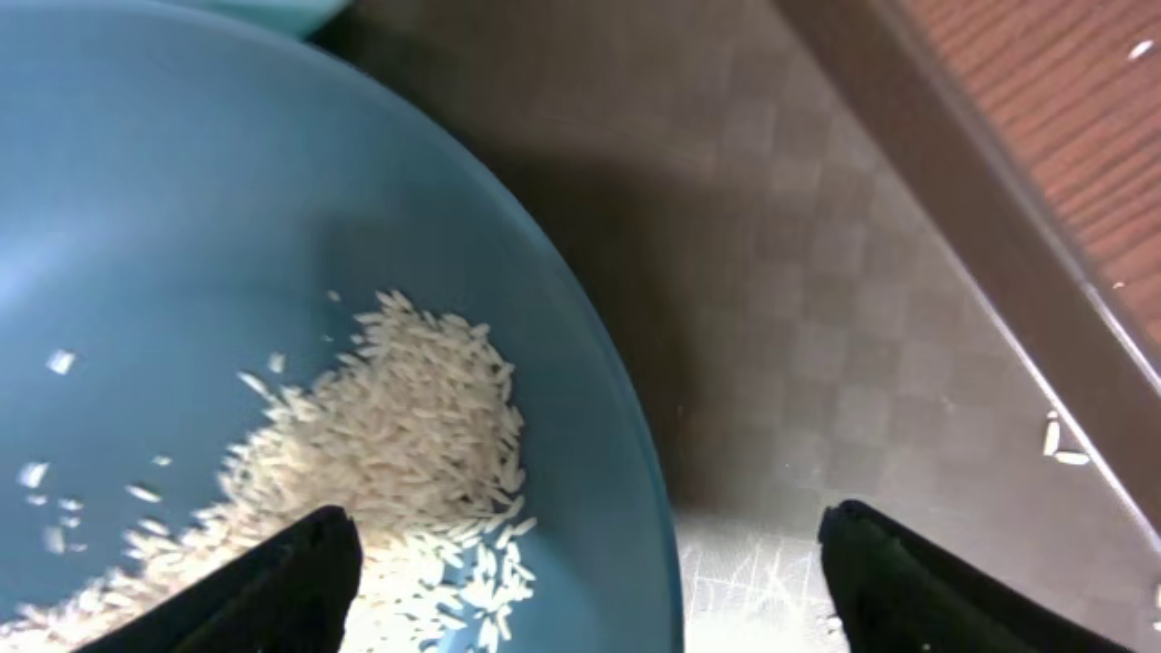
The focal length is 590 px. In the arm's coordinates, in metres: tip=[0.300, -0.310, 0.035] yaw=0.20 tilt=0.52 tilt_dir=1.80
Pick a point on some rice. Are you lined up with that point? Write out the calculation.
Rice: at (389, 441)
Where the gripper would land: (581, 493)
Gap right in the picture ≈ -0.045 m
Gap up in the picture ≈ 0.010 m
Picture right, in the arm's axes = (cos(yaw), sin(yaw)) = (cos(0.20), sin(0.20)) = (0.980, 0.199)
Picture up, in the arm's axes = (-sin(yaw), cos(yaw)) = (-0.199, 0.980)
Move = gap right × picture right + gap up × picture up = -0.045 × (0.980, 0.199) + 0.010 × (-0.199, 0.980) = (-0.046, 0.001) m
Target = tip + move = (0.300, -0.310) + (-0.046, 0.001) = (0.254, -0.309) m
Length of the move = √((-0.046)² + 0.001²) = 0.046 m
Lined up (within 0.02 m)? 0.046 ≥ 0.02, so no
